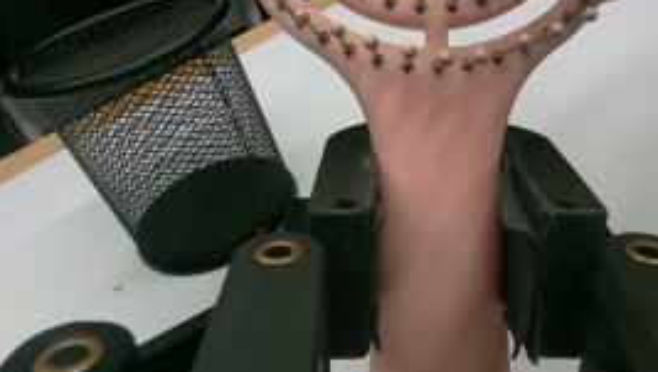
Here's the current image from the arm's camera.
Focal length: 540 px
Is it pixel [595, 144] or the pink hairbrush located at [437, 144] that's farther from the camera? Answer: Pixel [595, 144].
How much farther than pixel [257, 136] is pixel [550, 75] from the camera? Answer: 5.9 centimetres.
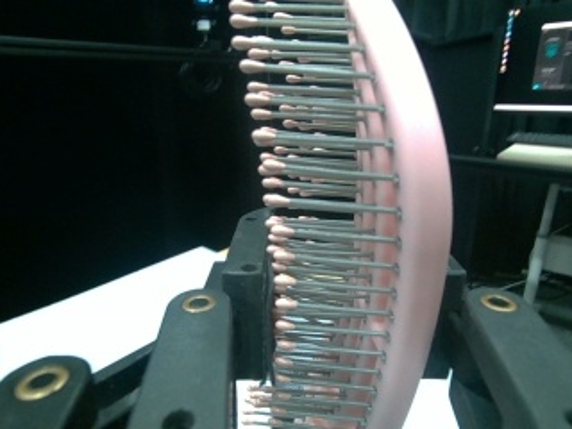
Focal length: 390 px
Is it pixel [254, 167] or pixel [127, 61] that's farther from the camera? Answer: Pixel [254, 167].
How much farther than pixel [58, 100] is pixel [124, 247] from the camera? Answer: 26.3 centimetres.
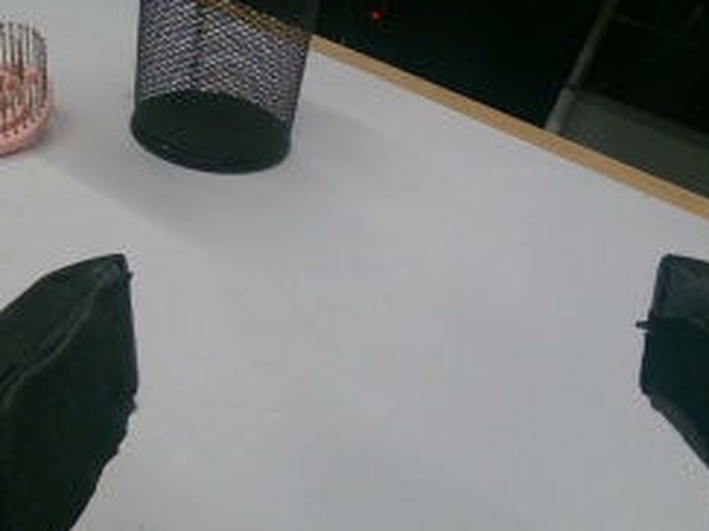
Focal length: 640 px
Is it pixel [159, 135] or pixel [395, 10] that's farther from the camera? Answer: Pixel [395, 10].
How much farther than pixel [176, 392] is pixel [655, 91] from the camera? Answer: 140.9 centimetres.
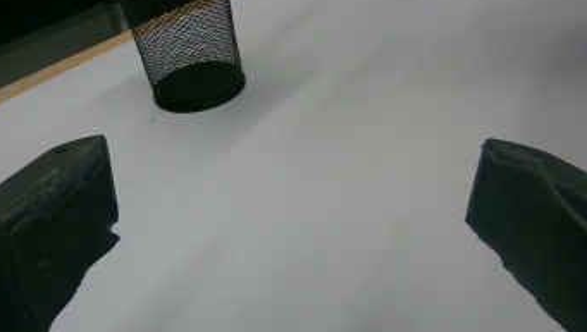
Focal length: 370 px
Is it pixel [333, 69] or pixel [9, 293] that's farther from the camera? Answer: Pixel [333, 69].
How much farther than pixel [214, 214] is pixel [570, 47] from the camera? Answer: 12.4 centimetres.
